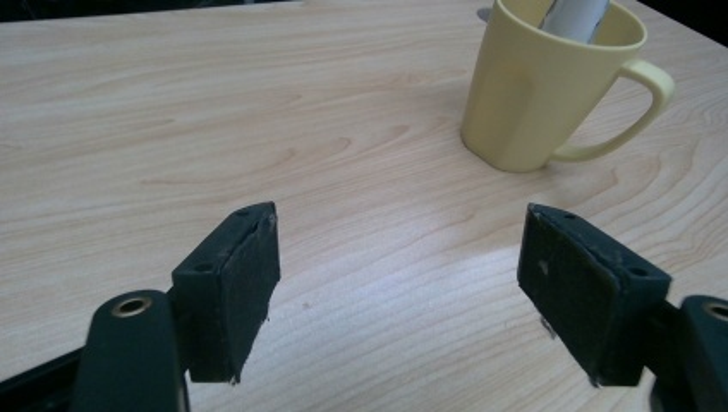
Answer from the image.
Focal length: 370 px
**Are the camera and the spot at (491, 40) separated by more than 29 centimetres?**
No

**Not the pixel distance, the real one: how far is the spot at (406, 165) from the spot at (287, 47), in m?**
0.181 metres

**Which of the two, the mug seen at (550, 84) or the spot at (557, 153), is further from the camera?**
The spot at (557, 153)

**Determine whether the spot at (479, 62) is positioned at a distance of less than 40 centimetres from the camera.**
Yes

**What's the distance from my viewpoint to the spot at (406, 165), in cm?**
26.8 centimetres

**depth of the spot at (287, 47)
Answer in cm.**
35.3 centimetres

